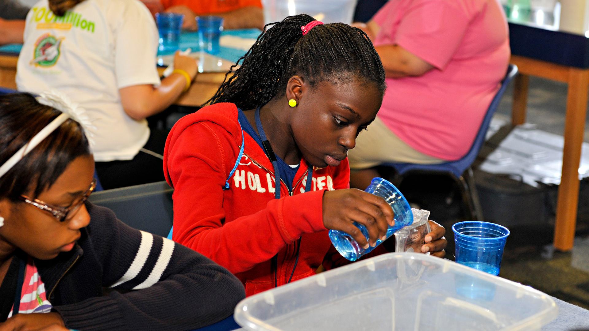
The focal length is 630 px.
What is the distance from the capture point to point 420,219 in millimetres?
1175

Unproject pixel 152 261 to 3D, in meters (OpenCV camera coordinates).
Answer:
(-0.26, 0.18, 1.16)

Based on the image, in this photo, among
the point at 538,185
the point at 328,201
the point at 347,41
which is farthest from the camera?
the point at 538,185

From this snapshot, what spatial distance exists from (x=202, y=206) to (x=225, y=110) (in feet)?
0.82

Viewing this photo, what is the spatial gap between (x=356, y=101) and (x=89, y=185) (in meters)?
0.55

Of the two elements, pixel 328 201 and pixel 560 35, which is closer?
pixel 328 201

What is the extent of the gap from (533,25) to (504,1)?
158 cm

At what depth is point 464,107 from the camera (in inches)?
102

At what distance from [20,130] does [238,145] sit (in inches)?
20.8

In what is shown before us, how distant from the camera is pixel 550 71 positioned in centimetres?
301

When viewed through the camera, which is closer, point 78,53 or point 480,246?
point 480,246

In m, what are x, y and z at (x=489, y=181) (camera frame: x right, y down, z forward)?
(1.16, 0.09, 3.73)

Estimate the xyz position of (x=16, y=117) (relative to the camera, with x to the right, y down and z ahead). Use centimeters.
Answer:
(-42, -7, 94)

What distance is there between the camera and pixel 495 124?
4.86 meters

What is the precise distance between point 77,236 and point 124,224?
0.54 feet

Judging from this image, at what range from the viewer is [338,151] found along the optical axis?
1.32 meters

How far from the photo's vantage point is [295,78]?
136 centimetres

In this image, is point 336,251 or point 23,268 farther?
point 336,251

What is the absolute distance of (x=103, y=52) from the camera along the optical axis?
224 centimetres

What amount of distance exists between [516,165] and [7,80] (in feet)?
9.73

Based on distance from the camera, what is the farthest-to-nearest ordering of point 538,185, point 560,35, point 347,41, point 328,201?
point 538,185, point 560,35, point 347,41, point 328,201

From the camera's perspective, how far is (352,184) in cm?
267

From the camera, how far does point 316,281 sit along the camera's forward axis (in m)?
0.92
